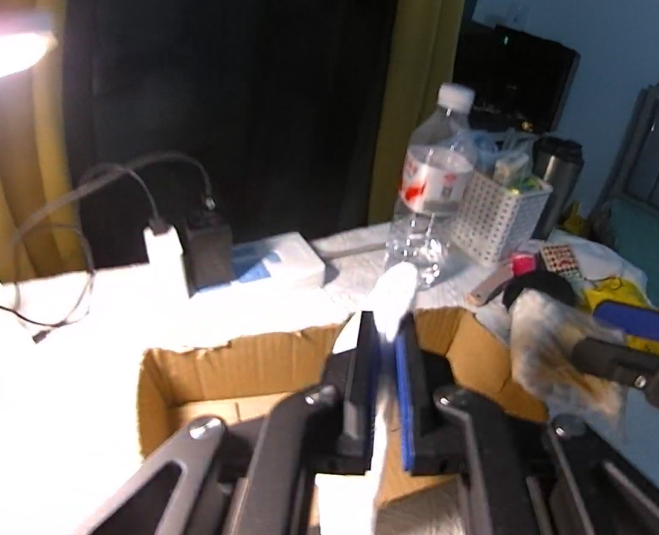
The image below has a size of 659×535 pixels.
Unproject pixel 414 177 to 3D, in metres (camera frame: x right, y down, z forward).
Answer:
(0.080, -0.085, 0.336)

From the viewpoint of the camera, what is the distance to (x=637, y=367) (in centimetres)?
11.8

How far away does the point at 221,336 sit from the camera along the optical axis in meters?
0.327

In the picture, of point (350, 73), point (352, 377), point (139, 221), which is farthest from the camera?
point (350, 73)

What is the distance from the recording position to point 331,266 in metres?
0.435

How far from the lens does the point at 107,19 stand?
0.437 meters

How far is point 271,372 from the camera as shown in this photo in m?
0.271

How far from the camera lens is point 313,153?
95.3 cm

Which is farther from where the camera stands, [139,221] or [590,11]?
[590,11]

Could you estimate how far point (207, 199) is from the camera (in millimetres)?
311

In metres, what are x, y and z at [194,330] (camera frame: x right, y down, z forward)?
(-0.126, 0.059, 0.322)

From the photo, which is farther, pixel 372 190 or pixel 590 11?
pixel 590 11

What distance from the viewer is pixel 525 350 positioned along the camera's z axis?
15.4 centimetres

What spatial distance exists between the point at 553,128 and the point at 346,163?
1.212 meters

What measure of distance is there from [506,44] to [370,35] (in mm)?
1093

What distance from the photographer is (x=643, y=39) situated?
1.119 metres

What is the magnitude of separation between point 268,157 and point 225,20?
0.353 meters

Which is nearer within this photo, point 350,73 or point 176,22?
point 176,22

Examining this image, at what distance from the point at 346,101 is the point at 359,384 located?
3.104 feet

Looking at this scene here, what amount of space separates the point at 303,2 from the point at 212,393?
78.6cm

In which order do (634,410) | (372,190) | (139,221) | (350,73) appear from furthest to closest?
(372,190), (350,73), (139,221), (634,410)

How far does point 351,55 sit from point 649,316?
35.45 inches

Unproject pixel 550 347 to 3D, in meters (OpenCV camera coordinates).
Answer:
(0.104, 0.041, 0.152)
